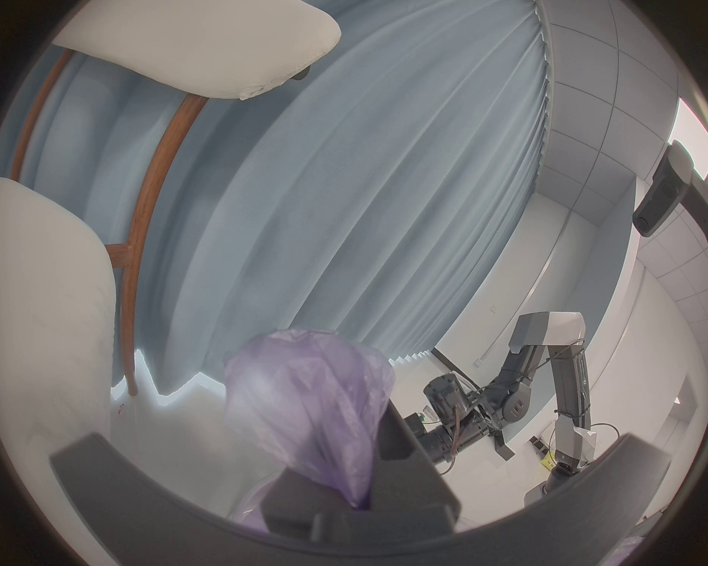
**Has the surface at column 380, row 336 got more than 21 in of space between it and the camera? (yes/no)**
Yes

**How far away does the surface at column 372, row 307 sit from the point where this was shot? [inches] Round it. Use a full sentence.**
Seen from the camera, the surface at column 372, row 307 lies at a depth of 27 in.

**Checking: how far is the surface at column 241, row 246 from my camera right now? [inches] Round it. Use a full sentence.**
The distance from the camera to the surface at column 241, row 246 is 13 in.

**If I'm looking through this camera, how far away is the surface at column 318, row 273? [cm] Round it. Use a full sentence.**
The camera sees the surface at column 318, row 273 at a depth of 39 cm.

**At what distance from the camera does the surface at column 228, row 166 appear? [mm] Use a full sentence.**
The distance between the lens and the surface at column 228, row 166 is 220 mm.

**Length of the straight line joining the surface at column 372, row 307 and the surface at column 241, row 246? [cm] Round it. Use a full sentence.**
Going straight from the surface at column 372, row 307 to the surface at column 241, row 246 covers 49 cm.

